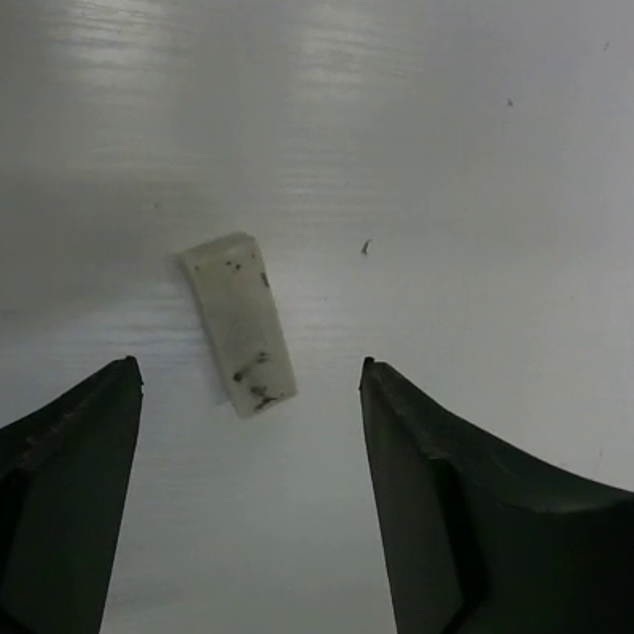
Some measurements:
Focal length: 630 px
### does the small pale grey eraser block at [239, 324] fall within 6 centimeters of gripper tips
yep

